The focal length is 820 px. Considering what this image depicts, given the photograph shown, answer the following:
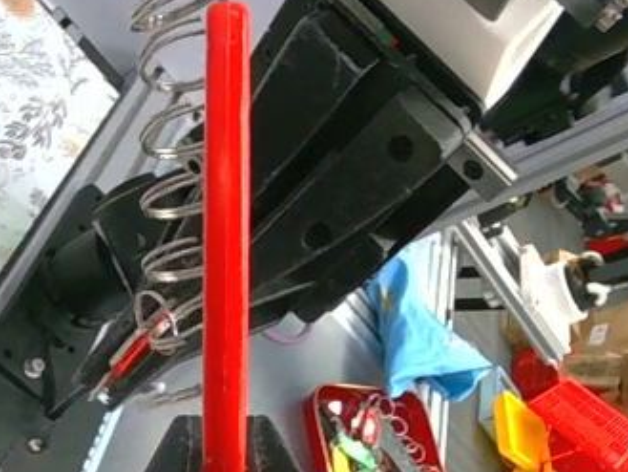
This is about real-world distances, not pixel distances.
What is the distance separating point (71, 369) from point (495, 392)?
3084 millimetres

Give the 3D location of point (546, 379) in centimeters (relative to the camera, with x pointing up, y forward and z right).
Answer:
(-63.5, 365.4, 101.4)

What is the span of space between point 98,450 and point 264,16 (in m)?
0.439

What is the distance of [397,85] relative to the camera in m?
0.222

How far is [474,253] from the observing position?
4.599 ft

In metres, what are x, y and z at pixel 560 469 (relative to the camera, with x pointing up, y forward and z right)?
(-0.966, 3.404, 1.011)

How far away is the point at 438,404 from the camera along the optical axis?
1.047 metres

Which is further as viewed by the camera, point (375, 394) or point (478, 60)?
point (375, 394)

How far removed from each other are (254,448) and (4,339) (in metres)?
0.464

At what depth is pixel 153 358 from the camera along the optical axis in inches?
8.96

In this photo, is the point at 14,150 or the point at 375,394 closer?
the point at 14,150

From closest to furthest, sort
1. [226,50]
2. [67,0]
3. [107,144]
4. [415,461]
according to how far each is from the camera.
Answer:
[226,50] → [107,144] → [67,0] → [415,461]

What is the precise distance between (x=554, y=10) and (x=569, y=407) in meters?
3.467

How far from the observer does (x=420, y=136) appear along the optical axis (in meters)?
0.215

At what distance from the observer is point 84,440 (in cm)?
56.5

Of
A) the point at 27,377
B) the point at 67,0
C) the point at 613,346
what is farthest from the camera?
the point at 613,346

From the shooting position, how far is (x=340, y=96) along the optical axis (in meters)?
0.218

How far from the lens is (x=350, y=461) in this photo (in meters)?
0.826

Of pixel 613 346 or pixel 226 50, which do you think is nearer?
pixel 226 50

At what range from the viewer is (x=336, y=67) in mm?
216

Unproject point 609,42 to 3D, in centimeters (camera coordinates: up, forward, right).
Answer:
(5.9, 27.2, 9.2)

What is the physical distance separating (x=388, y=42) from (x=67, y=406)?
0.425 metres

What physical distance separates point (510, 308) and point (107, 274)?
40.51 inches
